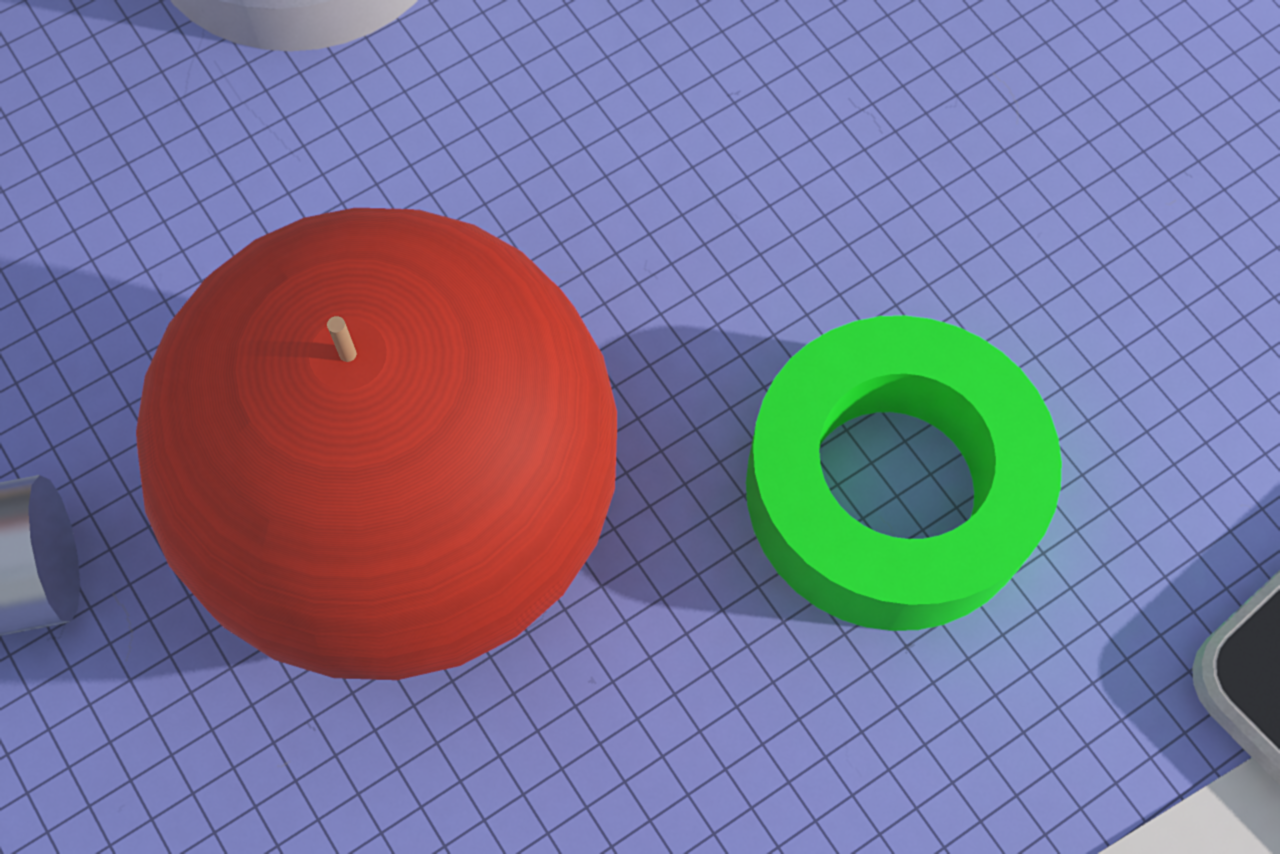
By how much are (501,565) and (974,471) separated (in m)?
0.106

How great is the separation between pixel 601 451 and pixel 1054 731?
0.102m

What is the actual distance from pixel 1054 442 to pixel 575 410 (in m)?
0.094

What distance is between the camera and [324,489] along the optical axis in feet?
0.743

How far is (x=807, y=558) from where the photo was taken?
0.275 meters

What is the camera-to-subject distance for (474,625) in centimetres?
24.3

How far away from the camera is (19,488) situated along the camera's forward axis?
0.274 meters

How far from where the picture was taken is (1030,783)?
0.920ft

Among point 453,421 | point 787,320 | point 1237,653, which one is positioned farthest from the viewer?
point 787,320

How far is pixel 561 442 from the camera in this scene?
240 millimetres

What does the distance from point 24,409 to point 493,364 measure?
0.121 meters

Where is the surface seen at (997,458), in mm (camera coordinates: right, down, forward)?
(65, 6, 283)

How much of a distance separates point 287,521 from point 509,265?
0.178 feet

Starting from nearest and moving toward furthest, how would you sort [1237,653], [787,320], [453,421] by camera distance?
[453,421], [1237,653], [787,320]

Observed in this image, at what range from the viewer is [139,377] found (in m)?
0.307

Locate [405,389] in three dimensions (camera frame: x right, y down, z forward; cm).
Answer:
(-3.4, -0.5, 22.9)

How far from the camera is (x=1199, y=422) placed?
306mm

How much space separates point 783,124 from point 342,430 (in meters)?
0.142

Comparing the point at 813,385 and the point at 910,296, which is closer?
the point at 813,385

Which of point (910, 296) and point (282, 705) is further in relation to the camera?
point (910, 296)

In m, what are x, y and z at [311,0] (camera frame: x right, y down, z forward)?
(-0.067, -0.087, 0.321)

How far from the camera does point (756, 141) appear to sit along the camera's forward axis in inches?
12.94
